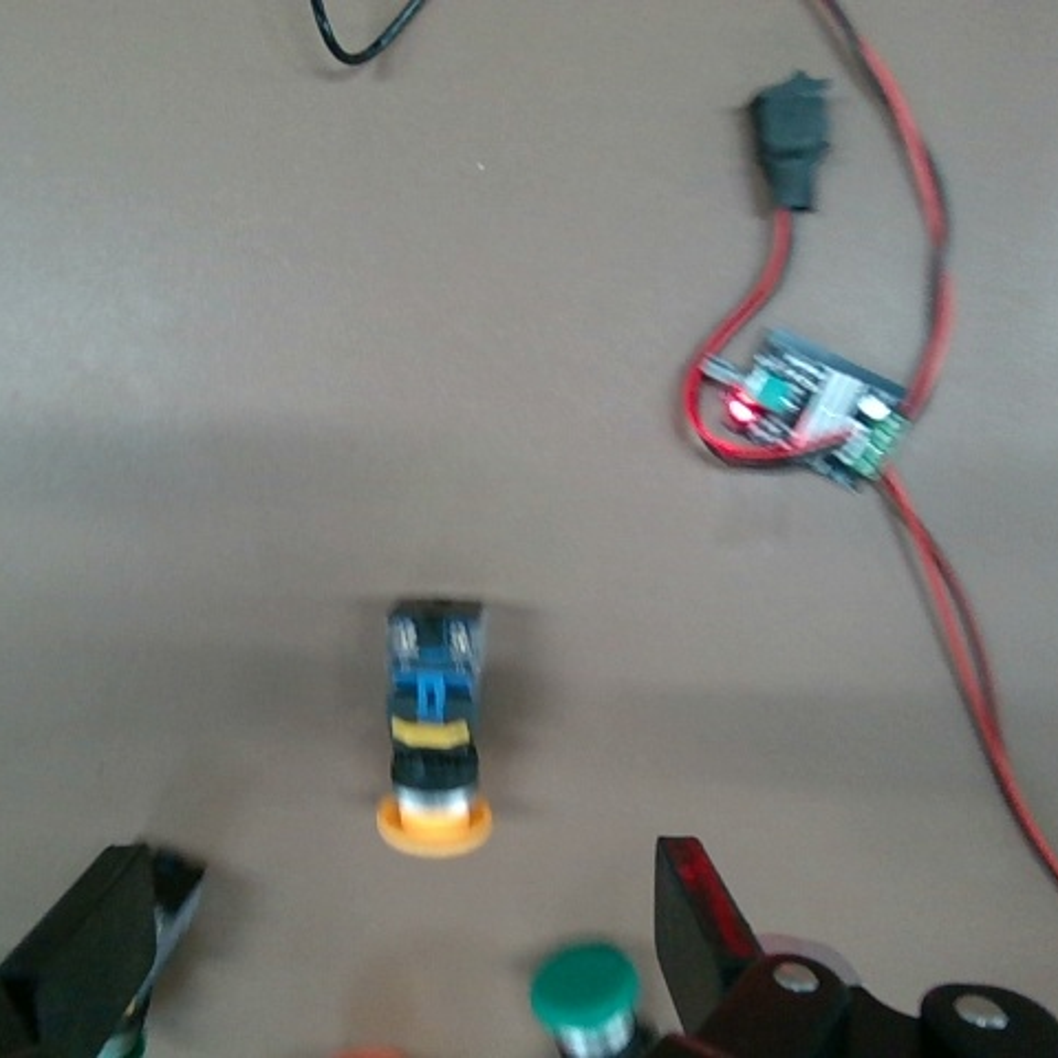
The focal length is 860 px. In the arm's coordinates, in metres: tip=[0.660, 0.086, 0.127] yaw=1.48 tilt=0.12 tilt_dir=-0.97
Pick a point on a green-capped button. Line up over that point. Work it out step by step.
Green-capped button: at (585, 981)
Where the gripper would land: (460, 683)
Offset right in the image ≈ 0.040 m
Offset up in the image ≈ -0.114 m
Image right, in the arm's axes = (cos(yaw), sin(yaw)) = (cos(1.48), sin(1.48)) = (0.091, 0.996)
Image up, in the arm's axes = (-sin(yaw), cos(yaw)) = (-0.996, 0.091)
Move = offset right × image right + offset up × image up = 0.040 × (0.091, 0.996) + (-0.114) × (-0.996, 0.091) = (0.117, 0.029) m
New position = tip + move = (0.660, 0.086) + (0.117, 0.029) = (0.777, 0.115) m
Length of the move = √(0.117² + 0.029²) = 0.121 m
Lined up before the move (within 0.02 m)? 0.121 ≥ 0.02, so no
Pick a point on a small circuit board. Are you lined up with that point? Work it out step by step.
Small circuit board: at (801, 395)
Where the gripper would land: (460, 683)
Offset right in the image ≈ 0.107 m
Offset up in the image ≈ 0.087 m
Image right, in the arm's axes = (cos(yaw), sin(yaw)) = (cos(1.48), sin(1.48)) = (0.091, 0.996)
Image up, in the arm's axes = (-sin(yaw), cos(yaw)) = (-0.996, 0.091)
Move = offset right × image right + offset up × image up = 0.107 × (0.091, 0.996) + 0.087 × (-0.996, 0.091) = (-0.077, 0.114) m
New position = tip + move = (0.660, 0.086) + (-0.077, 0.114) = (0.583, 0.200) m
Length of the move = √((-0.077)² + 0.114²) = 0.138 m
Lined up (within 0.02 m)? 0.138 ≥ 0.02, so no
